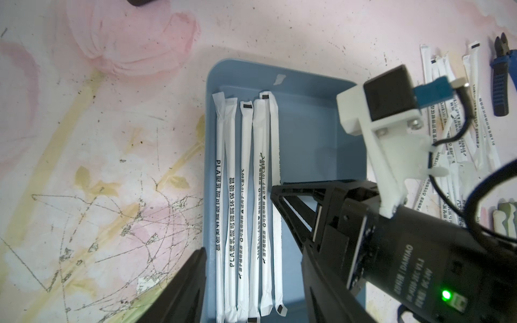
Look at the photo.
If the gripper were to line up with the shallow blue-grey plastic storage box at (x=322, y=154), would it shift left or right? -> From what I can see, right.
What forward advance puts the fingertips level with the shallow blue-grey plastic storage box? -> Around 15.1cm forward.
